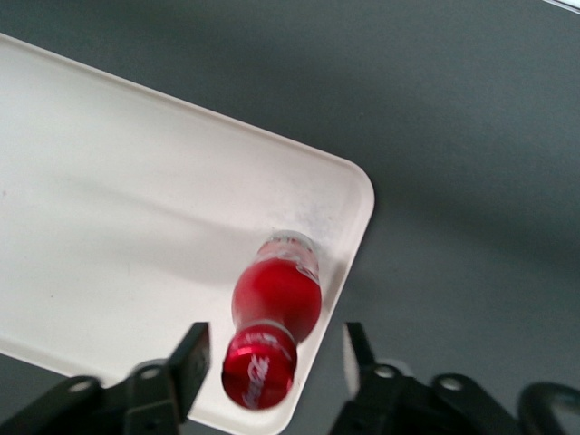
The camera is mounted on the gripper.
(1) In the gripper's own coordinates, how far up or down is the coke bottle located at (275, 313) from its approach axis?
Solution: 0.6 cm up
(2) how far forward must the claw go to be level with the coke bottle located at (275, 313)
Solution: 1.3 cm
